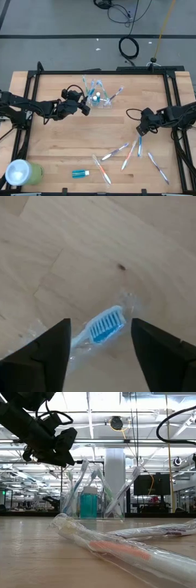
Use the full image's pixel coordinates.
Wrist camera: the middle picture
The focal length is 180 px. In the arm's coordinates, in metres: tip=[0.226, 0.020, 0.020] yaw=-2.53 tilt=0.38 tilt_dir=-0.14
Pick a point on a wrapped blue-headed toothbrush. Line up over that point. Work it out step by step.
Wrapped blue-headed toothbrush: at (103, 326)
Going straight down, the gripper lands at: (105, 318)
Gap right in the image: about -0.002 m
Gap up in the image: about -0.006 m
Image right, in the arm's axes = (cos(yaw), sin(yaw)) = (cos(-2.53), sin(-2.53)) = (-0.819, -0.574)
Image up, in the arm's axes = (-sin(yaw), cos(yaw)) = (0.574, -0.819)
Move = gap right * image right + gap up * image up = -0.002 * (-0.819, -0.574) + (-0.006) * (0.574, -0.819) = (-0.002, 0.006) m
New position = tip + move = (0.226, 0.020) + (-0.002, 0.006) = (0.224, 0.026) m
Length of the move = sqrt((-0.002)^2 + 0.006^2) = 0.006 m
Lined up already (within 0.02 m)? 0.006 < 0.02, so yes
